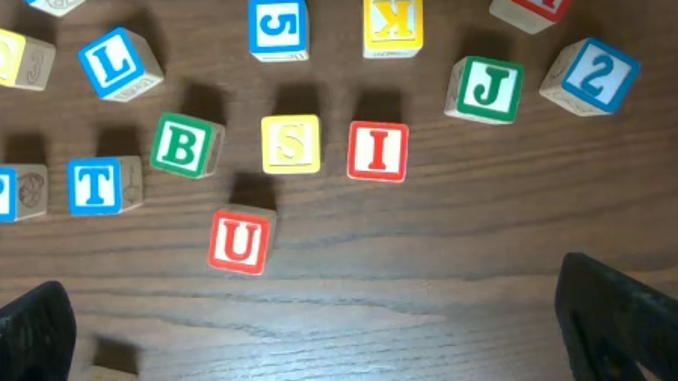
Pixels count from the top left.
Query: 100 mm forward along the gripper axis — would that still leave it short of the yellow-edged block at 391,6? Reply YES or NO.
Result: YES.
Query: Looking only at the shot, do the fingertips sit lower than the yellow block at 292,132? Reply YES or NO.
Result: YES.
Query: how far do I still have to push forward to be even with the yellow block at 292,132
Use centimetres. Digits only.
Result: 16.3
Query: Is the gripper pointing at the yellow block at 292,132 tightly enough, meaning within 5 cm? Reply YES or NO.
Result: YES.
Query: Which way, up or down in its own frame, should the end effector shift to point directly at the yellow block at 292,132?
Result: down
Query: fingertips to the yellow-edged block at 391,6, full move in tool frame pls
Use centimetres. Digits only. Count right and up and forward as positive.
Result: (4.7, 2.5, 18.6)
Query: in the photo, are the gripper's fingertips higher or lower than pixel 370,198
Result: Lower.
